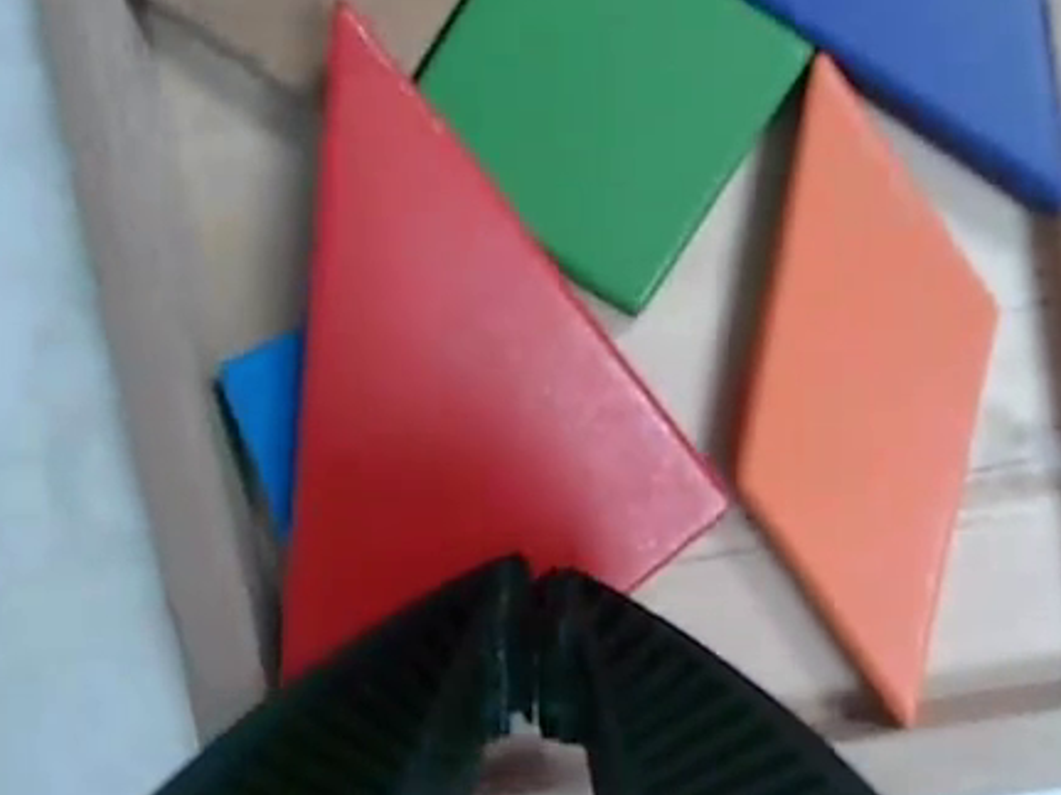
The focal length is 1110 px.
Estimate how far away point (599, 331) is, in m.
0.129
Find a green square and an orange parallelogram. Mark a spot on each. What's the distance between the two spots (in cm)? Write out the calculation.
Green square: at (609, 75), depth ≈ 12.7 cm
Orange parallelogram: at (867, 382), depth ≈ 12.9 cm
Gap in the image plane ≈ 4.6 cm
Depth gap = 12.9 - 12.7 = 0.2 cm
Straight-line distance = √(gap in the image plane² + depth gap²) = √(4.6² + 0.2²) = 4.6 cm
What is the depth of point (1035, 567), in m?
0.139
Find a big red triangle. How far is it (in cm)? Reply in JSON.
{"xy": [449, 407], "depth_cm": 13.0}
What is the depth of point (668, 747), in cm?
9.6
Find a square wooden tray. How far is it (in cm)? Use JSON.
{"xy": [80, 173], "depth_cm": 13.6}
